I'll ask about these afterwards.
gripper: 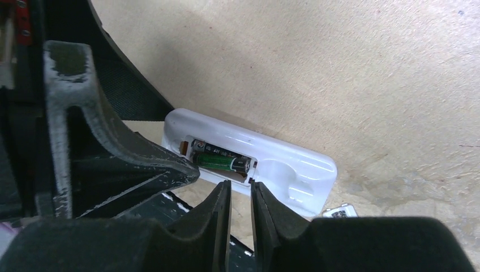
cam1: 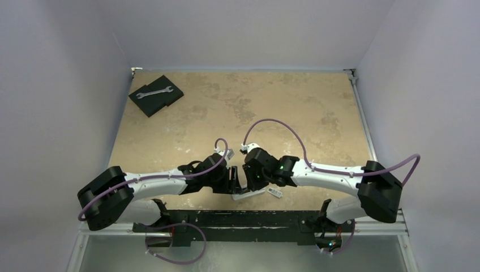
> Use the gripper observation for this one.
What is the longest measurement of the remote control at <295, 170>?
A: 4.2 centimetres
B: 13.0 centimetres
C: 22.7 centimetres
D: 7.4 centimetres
B
